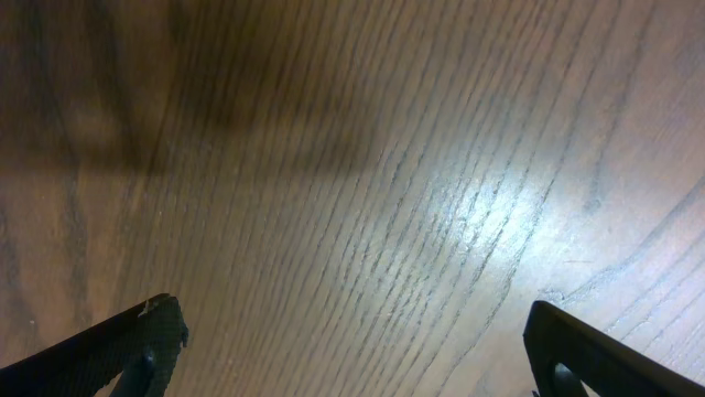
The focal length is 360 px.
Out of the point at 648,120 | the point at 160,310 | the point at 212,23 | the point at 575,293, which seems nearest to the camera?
the point at 160,310

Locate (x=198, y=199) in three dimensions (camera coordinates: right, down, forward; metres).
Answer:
(-0.058, 0.001, 0.137)

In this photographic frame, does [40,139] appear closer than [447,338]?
Yes

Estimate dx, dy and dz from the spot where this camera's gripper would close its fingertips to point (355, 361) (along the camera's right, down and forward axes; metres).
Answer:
(0.003, 0.045, 0.078)

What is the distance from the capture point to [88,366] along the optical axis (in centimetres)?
6.5

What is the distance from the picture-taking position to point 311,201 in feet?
0.47

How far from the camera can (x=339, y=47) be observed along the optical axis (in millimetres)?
123

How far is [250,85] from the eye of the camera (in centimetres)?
12.4

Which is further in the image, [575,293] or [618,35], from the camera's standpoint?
[575,293]

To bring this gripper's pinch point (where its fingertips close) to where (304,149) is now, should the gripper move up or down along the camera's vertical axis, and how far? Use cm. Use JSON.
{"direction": "up", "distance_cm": 5.3}

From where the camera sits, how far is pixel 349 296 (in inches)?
6.27

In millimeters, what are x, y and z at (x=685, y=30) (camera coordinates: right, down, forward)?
(126, -62, 133)

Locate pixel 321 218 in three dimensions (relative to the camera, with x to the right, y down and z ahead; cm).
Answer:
(-1.1, 0.9, 14.5)

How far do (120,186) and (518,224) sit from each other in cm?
16.1

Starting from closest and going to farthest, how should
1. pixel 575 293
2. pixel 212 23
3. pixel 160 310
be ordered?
pixel 160 310, pixel 212 23, pixel 575 293

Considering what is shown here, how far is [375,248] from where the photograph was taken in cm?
15.2

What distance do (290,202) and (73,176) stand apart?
7.9 centimetres

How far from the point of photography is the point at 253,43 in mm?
120

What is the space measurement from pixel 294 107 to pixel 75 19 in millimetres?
73

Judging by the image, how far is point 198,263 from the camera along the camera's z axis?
146 mm

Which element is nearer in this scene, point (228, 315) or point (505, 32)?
point (505, 32)

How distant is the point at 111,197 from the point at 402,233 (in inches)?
4.49

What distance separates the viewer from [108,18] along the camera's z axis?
11.3 centimetres

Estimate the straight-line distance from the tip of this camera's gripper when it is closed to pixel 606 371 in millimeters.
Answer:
56

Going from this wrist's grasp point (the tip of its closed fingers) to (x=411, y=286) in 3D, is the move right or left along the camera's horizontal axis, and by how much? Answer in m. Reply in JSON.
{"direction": "right", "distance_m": 0.028}

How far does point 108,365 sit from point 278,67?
97 mm

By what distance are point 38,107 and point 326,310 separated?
0.13 meters
